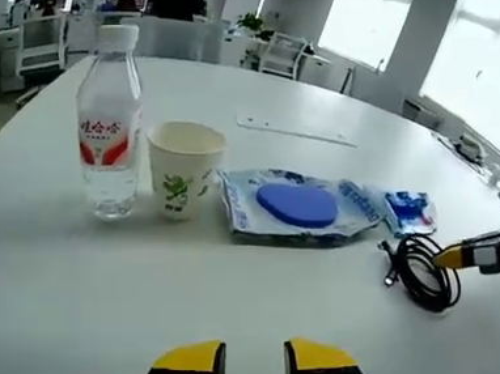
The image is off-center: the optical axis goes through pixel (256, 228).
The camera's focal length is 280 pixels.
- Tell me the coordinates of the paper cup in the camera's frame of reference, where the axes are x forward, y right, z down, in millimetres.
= (230, -71, -37)
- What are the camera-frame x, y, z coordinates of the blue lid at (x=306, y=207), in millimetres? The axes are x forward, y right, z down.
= (324, 60, -17)
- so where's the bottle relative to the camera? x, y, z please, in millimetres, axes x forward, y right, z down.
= (169, -108, -90)
